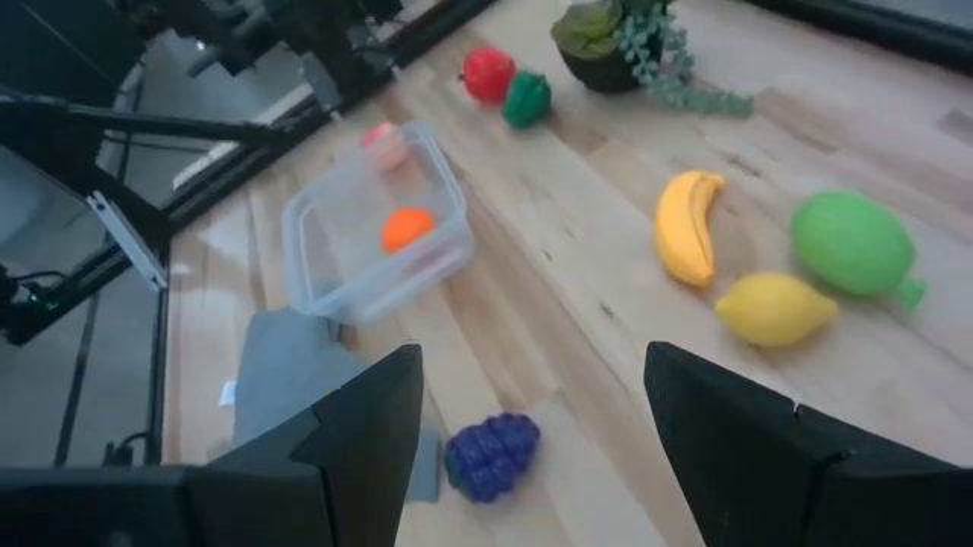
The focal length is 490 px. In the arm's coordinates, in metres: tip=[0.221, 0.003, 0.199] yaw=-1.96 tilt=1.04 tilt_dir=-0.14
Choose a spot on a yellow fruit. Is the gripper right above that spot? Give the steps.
Yellow fruit: pixel (771, 309)
Where the gripper would land: (661, 523)
Offset right in the picture ≈ 0.085 m
Offset up in the picture ≈ 0.099 m
Picture right, in the arm's axes = (cos(yaw), sin(yaw)) = (cos(-1.96), sin(-1.96)) = (-0.379, -0.925)
Picture up, in the arm's axes = (-sin(yaw), cos(yaw)) = (0.925, -0.379)
Move = offset right * picture right + offset up * picture up = 0.085 * (-0.379, -0.925) + 0.099 * (0.925, -0.379) = (0.059, -0.116) m
Goal = tip + move = (0.221, 0.003) + (0.059, -0.116) = (0.280, -0.113) m
Distance to move = sqrt(0.059^2 + (-0.116)^2) = 0.130 m
Lined up (within 0.02 m)? 0.130 >= 0.02, so no
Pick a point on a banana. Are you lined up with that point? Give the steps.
Banana: pixel (684, 245)
Where the gripper would land: (661, 523)
Offset right in the picture ≈ 0.052 m
Offset up in the picture ≈ 0.162 m
Picture right, in the arm's axes = (cos(yaw), sin(yaw)) = (cos(-1.96), sin(-1.96)) = (-0.379, -0.925)
Picture up, in the arm's axes = (-sin(yaw), cos(yaw)) = (0.925, -0.379)
Move = offset right * picture right + offset up * picture up = 0.052 * (-0.379, -0.925) + 0.162 * (0.925, -0.379) = (0.130, -0.109) m
Goal = tip + move = (0.221, 0.003) + (0.130, -0.109) = (0.351, -0.106) m
Distance to move = sqrt(0.130^2 + (-0.109)^2) = 0.170 m
Lined up (within 0.02 m)? 0.170 >= 0.02, so no
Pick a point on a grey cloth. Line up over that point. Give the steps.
Grey cloth: pixel (298, 363)
Where the gripper would land: (661, 523)
Offset right in the picture ≈ -0.270 m
Offset up in the picture ≈ 0.137 m
Picture right, in the arm's axes = (cos(yaw), sin(yaw)) = (cos(-1.96), sin(-1.96)) = (-0.379, -0.925)
Picture up, in the arm's axes = (-sin(yaw), cos(yaw)) = (0.925, -0.379)
Move = offset right * picture right + offset up * picture up = -0.270 * (-0.379, -0.925) + 0.137 * (0.925, -0.379) = (0.229, 0.198) m
Goal = tip + move = (0.221, 0.003) + (0.229, 0.198) = (0.450, 0.201) m
Distance to move = sqrt(0.229^2 + 0.198^2) = 0.303 m
Already lined up (within 0.02 m)? 0.303 >= 0.02, so no
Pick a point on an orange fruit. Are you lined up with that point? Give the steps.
Orange fruit: pixel (411, 222)
Where the gripper would land: (661, 523)
Offset right in the picture ≈ -0.165 m
Offset up in the picture ≈ 0.252 m
Picture right, in the arm's axes = (cos(yaw), sin(yaw)) = (cos(-1.96), sin(-1.96)) = (-0.379, -0.925)
Picture up, in the arm's axes = (-sin(yaw), cos(yaw)) = (0.925, -0.379)
Move = offset right * picture right + offset up * picture up = -0.165 * (-0.379, -0.925) + 0.252 * (0.925, -0.379) = (0.296, 0.057) m
Goal = tip + move = (0.221, 0.003) + (0.296, 0.057) = (0.517, 0.060) m
Distance to move = sqrt(0.296^2 + 0.057^2) = 0.301 m
Lined up (within 0.02 m)? 0.301 >= 0.02, so no
